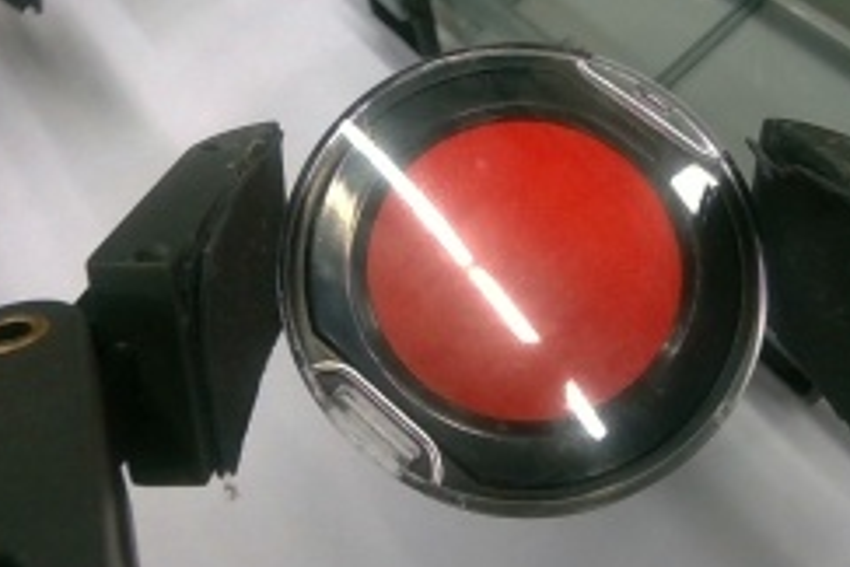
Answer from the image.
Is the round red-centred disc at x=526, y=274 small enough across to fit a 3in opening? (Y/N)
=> Y
